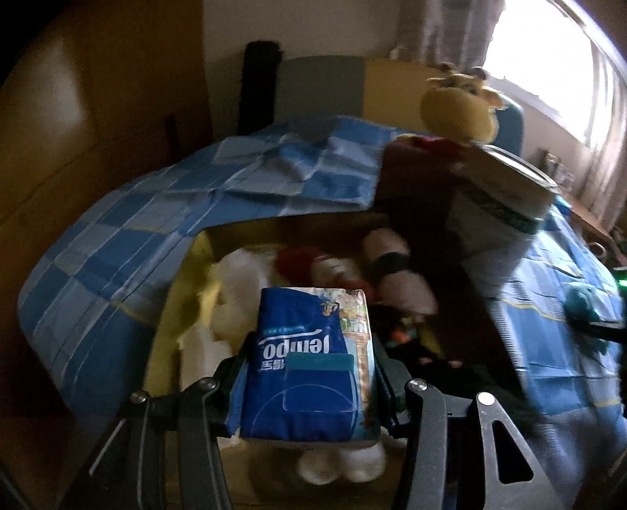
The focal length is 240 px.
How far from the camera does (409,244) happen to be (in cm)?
28.5

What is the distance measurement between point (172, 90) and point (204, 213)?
0.975 metres

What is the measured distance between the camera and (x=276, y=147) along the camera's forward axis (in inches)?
23.38

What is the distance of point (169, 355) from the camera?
0.565 ft

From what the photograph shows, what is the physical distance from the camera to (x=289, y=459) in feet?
0.456

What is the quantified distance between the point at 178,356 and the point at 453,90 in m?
0.429

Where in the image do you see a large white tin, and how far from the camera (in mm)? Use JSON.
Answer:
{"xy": [501, 223], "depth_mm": 188}

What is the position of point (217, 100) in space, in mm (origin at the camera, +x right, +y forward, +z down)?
(-539, 1037, -996)

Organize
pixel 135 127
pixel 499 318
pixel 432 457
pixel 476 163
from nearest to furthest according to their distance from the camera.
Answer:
pixel 432 457
pixel 476 163
pixel 499 318
pixel 135 127

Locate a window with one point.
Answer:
(548,59)

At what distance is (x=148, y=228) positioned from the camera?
36.9 cm

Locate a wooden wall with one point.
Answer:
(78, 136)

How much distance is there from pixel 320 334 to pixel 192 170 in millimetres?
652

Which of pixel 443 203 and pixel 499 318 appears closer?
pixel 499 318

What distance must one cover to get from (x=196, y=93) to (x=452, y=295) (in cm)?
143.7

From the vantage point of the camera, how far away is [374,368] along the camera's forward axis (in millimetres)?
90

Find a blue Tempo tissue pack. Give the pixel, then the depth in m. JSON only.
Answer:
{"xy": [310, 365], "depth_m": 0.089}

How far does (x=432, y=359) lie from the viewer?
155 millimetres

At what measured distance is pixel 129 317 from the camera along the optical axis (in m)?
0.230

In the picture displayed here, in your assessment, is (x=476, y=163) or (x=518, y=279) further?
(x=518, y=279)

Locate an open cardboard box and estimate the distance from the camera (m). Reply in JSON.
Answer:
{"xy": [250, 231], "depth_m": 0.279}

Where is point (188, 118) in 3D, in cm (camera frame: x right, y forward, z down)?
(-63.6, 93.6, -80.8)
